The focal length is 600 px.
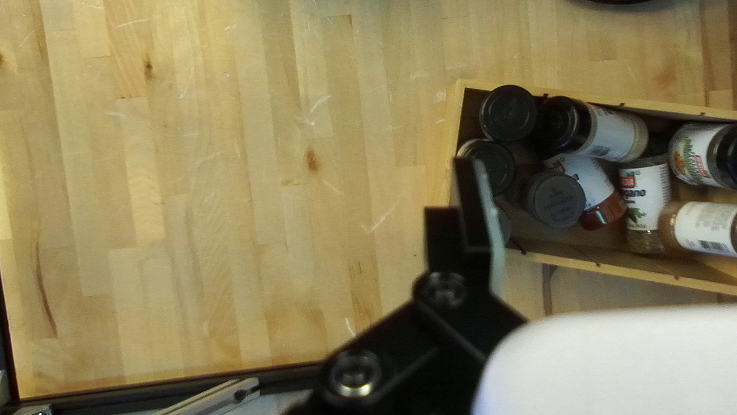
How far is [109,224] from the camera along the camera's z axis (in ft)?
1.928

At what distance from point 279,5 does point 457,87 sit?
19.1 centimetres

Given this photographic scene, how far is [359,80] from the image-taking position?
0.565 meters

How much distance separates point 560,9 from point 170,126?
1.278ft

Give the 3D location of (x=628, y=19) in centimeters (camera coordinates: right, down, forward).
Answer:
(25.2, -18.2, 55.2)

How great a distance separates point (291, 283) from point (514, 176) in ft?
0.828

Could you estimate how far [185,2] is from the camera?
1.831 ft

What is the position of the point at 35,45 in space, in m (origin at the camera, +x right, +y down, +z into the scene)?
(-0.307, -0.151, 0.566)

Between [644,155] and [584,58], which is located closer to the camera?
[644,155]

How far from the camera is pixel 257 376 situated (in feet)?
1.944

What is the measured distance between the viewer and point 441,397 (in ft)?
0.381

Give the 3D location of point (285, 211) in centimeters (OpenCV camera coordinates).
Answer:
(-7.9, 0.3, 58.4)

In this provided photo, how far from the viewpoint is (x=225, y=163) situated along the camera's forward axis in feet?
1.897

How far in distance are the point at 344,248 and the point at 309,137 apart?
0.113m

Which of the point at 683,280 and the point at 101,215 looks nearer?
the point at 683,280

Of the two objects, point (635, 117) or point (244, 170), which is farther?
point (244, 170)

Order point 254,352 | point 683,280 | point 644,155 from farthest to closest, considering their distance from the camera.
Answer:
point 254,352, point 644,155, point 683,280

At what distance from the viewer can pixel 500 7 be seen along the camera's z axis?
55.3 cm

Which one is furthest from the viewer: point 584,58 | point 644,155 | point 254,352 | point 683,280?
point 254,352

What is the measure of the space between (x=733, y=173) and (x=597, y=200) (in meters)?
0.117

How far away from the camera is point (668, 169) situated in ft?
1.707

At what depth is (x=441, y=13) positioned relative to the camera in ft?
1.821

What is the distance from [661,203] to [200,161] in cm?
42.9
